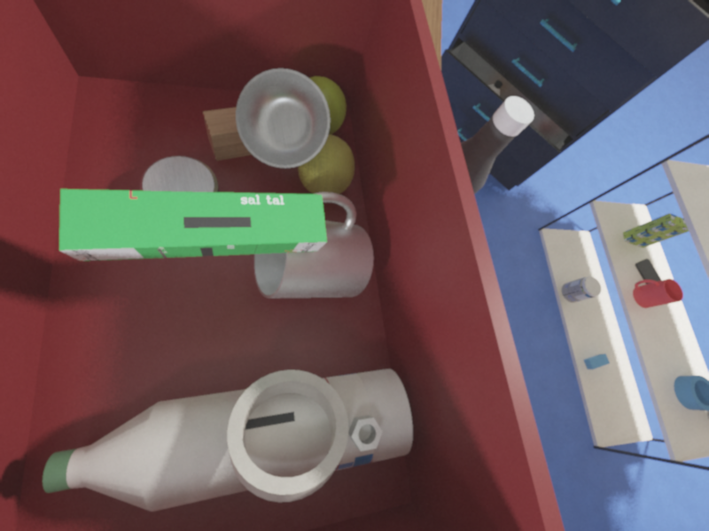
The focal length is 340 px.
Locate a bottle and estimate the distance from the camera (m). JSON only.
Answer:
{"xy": [196, 449], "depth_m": 0.279}

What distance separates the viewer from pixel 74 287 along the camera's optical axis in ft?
1.216

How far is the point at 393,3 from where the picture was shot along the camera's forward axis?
37.2 cm

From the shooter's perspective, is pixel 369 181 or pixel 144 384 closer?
pixel 144 384

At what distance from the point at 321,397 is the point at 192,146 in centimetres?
37.3

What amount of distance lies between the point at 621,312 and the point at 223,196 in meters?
1.813

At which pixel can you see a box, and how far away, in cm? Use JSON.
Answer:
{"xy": [187, 224], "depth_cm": 25.6}

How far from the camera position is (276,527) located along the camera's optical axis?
13.67 inches

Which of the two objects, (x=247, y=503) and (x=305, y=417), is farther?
(x=247, y=503)

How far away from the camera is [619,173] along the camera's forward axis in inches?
71.71

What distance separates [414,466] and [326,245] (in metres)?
0.265

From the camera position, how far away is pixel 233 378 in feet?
1.252

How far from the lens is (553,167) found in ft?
5.586

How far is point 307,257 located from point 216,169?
0.226m

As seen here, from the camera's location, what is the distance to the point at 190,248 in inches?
10.22

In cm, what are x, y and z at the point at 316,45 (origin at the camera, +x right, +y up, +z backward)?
(-5.1, 29.7, -45.5)

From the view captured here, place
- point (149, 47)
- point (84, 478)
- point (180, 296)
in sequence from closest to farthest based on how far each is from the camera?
point (84, 478), point (180, 296), point (149, 47)

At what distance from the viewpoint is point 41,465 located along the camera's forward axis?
317 mm

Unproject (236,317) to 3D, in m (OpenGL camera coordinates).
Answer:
(-0.141, -0.062, -0.403)

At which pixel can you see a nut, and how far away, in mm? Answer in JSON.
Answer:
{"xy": [371, 438], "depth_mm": 309}
